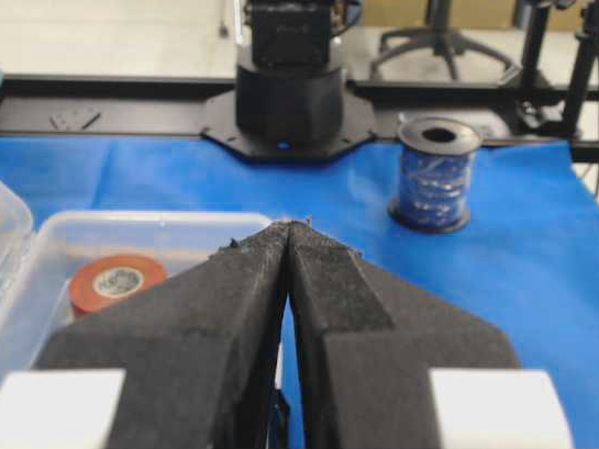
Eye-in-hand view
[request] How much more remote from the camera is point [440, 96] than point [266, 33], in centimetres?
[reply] 20.5 cm
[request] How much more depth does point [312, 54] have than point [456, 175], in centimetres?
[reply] 9.7 cm
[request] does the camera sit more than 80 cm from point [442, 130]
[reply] Nope
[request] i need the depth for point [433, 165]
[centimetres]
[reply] 59.8 cm
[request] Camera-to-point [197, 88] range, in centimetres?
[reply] 86.1 cm
